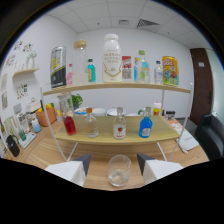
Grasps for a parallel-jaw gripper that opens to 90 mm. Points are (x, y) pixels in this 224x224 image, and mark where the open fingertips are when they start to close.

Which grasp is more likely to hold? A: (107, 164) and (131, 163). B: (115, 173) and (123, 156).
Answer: A

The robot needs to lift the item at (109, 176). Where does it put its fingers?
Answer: [[105, 168], [133, 168]]

